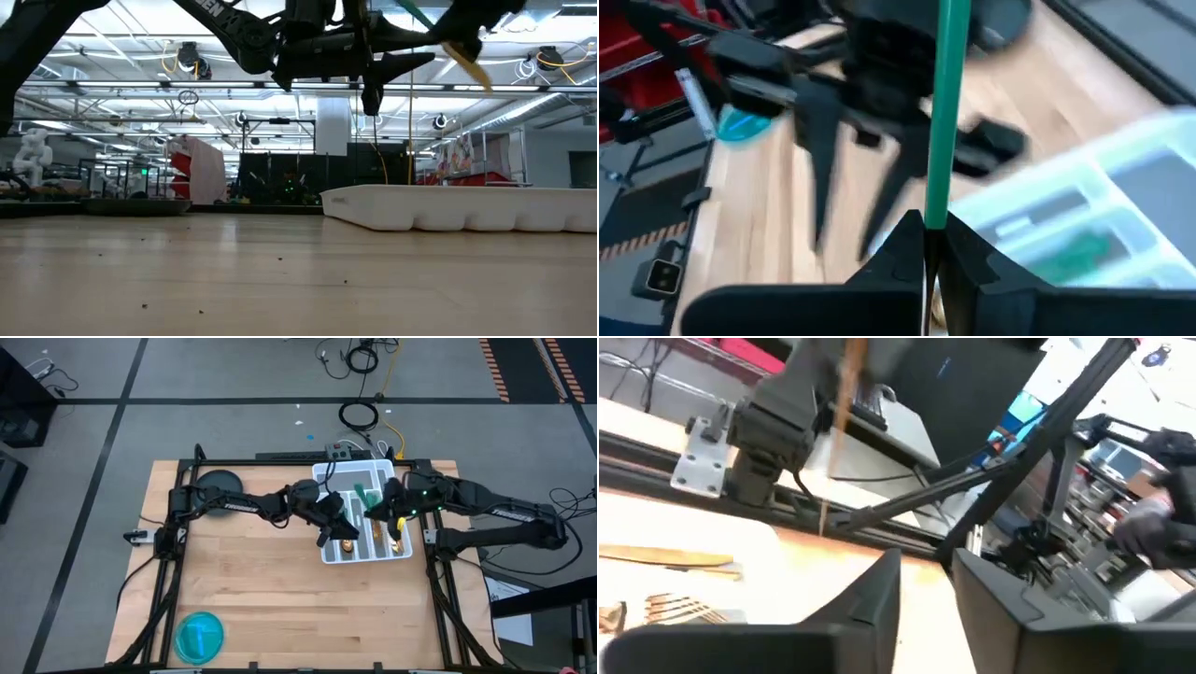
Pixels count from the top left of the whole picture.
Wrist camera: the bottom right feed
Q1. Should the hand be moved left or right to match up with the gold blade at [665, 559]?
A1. Left.

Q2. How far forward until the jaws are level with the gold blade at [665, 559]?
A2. 0.144 m.

